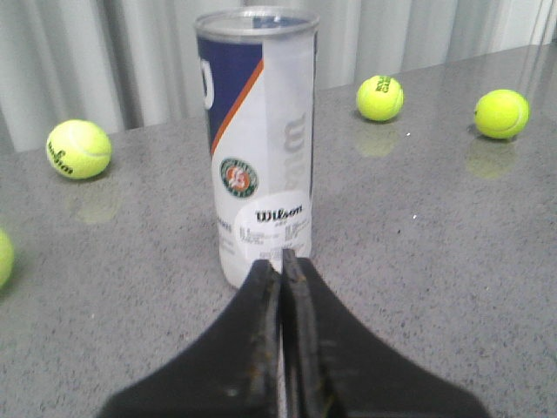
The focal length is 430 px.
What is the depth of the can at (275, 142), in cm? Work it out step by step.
Real span: about 6.9 cm
Edges: (209, 150), (312, 139)
Span in pixels = sqrt((312 - 209)^2 + (150 - 139)^2) = 104 px
Depth = focal length * real span / span in pixels = 430 * 6.9 / 104 = 28.5 cm
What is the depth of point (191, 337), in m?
0.311
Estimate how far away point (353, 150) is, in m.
0.553
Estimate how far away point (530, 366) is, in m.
0.280
